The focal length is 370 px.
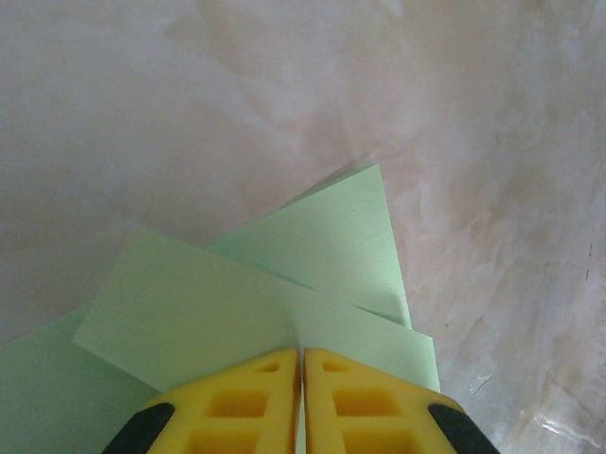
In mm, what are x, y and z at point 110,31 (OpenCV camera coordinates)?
(-31, -33, 61)

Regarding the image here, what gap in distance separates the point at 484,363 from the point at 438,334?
0.135 feet

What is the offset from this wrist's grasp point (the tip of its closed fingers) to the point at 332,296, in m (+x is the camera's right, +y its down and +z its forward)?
(0.009, -0.017, 0.004)

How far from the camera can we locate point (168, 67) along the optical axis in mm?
67

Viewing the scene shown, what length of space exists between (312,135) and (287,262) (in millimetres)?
30

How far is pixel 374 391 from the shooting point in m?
0.07

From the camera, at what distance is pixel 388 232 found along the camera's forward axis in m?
0.10

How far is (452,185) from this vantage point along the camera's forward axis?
0.12 meters

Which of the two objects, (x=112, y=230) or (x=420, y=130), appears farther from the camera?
(x=420, y=130)

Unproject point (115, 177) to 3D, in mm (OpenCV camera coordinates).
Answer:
(-32, -9, 65)

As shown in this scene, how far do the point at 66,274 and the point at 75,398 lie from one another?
0.02m

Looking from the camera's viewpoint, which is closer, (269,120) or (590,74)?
(269,120)

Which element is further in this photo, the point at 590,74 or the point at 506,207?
the point at 590,74

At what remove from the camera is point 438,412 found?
0.201 feet

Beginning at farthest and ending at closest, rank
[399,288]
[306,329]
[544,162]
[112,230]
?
[544,162] > [399,288] > [306,329] > [112,230]

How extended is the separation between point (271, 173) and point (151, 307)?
3.7 centimetres

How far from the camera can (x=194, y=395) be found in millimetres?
67

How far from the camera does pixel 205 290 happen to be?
76mm

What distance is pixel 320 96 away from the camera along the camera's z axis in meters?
0.09

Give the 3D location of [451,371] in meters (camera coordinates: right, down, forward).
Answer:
(0.058, 0.053, 0.140)

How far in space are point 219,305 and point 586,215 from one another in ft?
0.69

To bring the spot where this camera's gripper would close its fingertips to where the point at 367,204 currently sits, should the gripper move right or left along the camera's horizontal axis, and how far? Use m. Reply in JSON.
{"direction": "right", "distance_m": 0.018}

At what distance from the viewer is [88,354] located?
0.07 m

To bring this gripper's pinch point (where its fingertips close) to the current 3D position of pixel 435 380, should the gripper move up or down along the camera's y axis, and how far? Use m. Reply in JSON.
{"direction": "down", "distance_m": 0.019}

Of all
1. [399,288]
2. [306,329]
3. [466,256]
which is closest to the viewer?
[306,329]

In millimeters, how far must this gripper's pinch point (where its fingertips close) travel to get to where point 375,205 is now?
46
